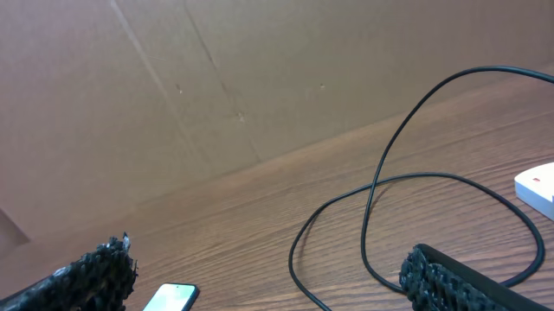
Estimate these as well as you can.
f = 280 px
**Question:** If I wanted my jaws lined up with the charger at 390,180, how far would I slide sideways in mm?
**Answer:** right 168

**Question:** Is the socket at 539,187 sitting left or right of the fingertips?
**Answer:** right

**Question:** Can you tell how far the charger at 390,180 is from the camera in mm? Just the number.
**Answer:** 409

**Question:** Along the tool's pointing axis, how far past the tip is the socket at 539,187 in mm? Just the number.
**Answer:** 160

